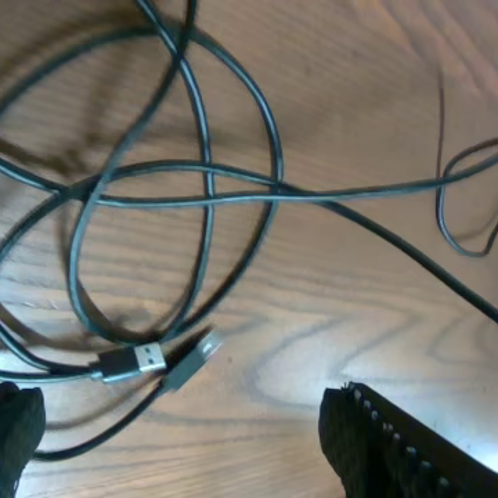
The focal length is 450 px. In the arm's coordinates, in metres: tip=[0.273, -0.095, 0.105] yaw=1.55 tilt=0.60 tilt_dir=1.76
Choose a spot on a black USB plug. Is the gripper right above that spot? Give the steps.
Black USB plug: pixel (126, 361)
Going straight down, the gripper lands at: (26, 252)
Gap right in the picture: about 0.039 m
Gap up in the picture: about -0.061 m
Picture right, in the arm's axes = (cos(yaw), sin(yaw)) = (cos(1.55), sin(1.55)) = (0.021, 1.000)
Picture up, in the arm's axes = (-sin(yaw), cos(yaw)) = (-1.000, 0.021)
Move = gap right * picture right + gap up * picture up = 0.039 * (0.021, 1.000) + (-0.061) * (-1.000, 0.021) = (0.062, 0.038) m
New position = tip + move = (0.273, -0.095) + (0.062, 0.038) = (0.335, -0.057) m
Distance to move = sqrt(0.062^2 + 0.038^2) = 0.073 m
Lined up (within 0.02 m)? 0.073 >= 0.02, so no
